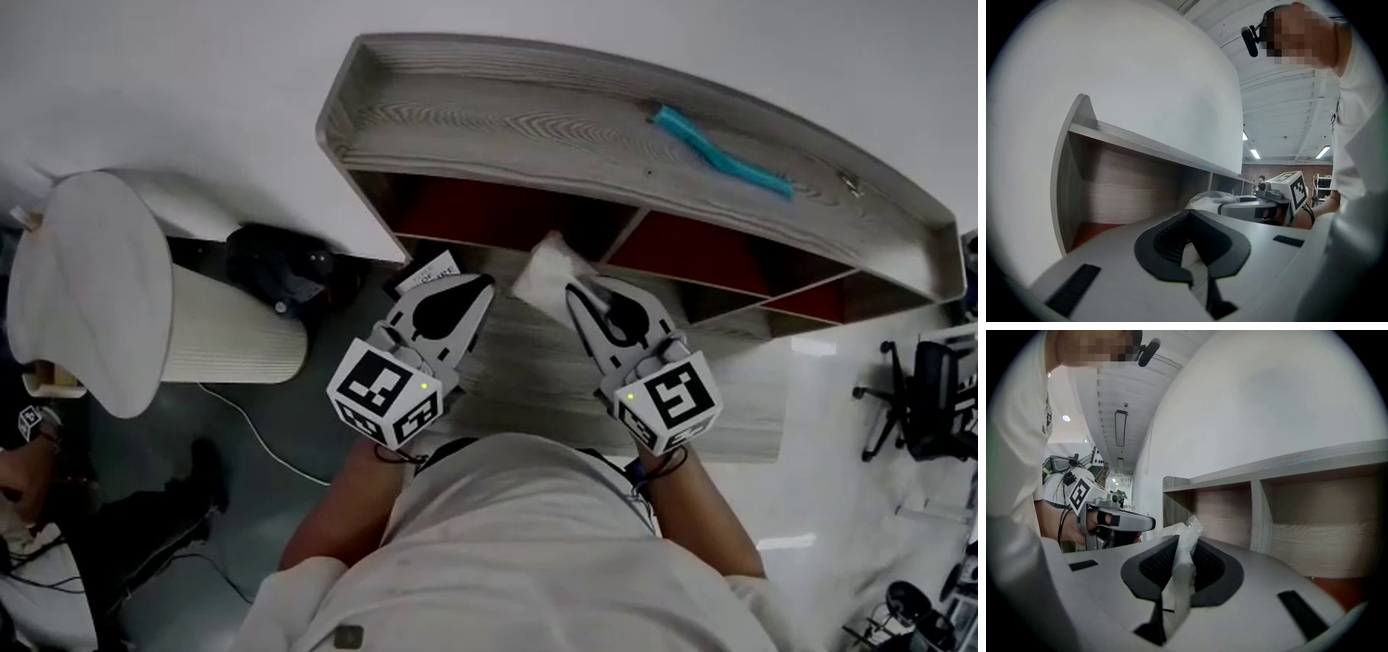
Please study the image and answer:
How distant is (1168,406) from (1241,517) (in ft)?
3.944

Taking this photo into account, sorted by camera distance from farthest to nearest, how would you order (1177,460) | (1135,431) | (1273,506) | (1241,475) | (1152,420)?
(1135,431) → (1152,420) → (1177,460) → (1273,506) → (1241,475)

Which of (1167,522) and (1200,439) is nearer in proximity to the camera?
(1167,522)

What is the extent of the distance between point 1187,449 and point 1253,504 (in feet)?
1.465

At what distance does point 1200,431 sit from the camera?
40.0cm

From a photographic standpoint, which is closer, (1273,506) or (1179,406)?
(1273,506)

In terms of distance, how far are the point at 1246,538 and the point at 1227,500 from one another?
122mm

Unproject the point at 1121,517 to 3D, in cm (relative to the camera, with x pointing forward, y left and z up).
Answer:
(14.5, 11.7, -5.1)

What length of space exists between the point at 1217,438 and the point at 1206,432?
73 millimetres

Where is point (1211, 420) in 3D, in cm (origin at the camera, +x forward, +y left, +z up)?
(34.2, -10.1, 29.1)

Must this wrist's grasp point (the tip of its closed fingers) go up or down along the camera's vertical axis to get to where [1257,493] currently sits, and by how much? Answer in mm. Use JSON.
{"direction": "up", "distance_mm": 47}

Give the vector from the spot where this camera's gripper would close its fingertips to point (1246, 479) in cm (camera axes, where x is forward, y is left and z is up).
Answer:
(0.9, -8.6, 6.5)

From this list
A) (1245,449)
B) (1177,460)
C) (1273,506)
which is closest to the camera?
(1273,506)

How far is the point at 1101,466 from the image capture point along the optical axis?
296.6 centimetres

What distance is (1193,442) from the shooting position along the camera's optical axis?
43.6 cm

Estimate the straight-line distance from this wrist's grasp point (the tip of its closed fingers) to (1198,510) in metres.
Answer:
0.281

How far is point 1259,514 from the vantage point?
98mm

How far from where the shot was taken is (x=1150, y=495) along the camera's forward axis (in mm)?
1057

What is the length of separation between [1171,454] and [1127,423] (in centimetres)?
205.0

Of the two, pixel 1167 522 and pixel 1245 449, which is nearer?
pixel 1245 449

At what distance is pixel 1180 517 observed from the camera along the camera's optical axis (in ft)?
1.264

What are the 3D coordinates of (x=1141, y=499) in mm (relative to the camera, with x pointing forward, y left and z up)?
(1633, 854, -189)

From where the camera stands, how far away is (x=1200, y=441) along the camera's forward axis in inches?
15.83

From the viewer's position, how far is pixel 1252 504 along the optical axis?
0.106 metres

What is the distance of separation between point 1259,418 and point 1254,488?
0.247 metres

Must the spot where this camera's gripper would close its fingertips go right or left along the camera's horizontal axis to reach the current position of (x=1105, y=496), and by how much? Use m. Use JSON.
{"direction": "left", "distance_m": 0.188}

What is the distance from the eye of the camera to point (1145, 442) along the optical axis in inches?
72.92
